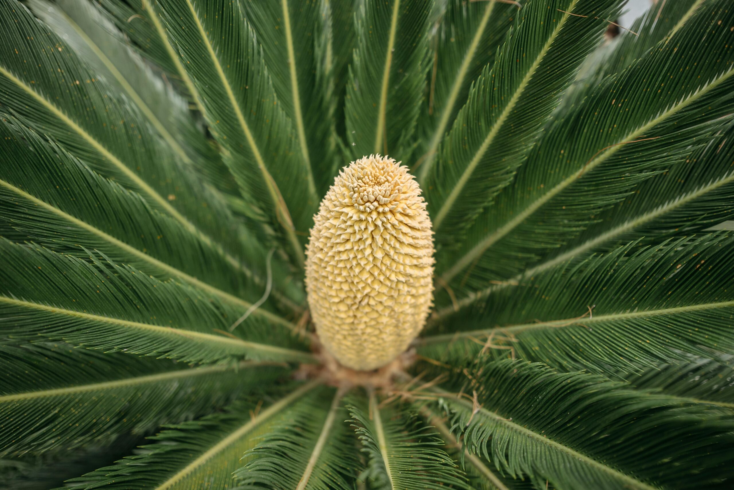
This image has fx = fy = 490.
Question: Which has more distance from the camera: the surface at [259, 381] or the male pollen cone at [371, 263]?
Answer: the surface at [259, 381]

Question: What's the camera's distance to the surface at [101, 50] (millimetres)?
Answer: approximately 848 mm

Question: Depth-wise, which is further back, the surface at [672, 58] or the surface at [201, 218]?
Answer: the surface at [201, 218]

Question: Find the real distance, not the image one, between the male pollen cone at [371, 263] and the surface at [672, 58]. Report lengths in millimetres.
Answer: approximately 428 mm

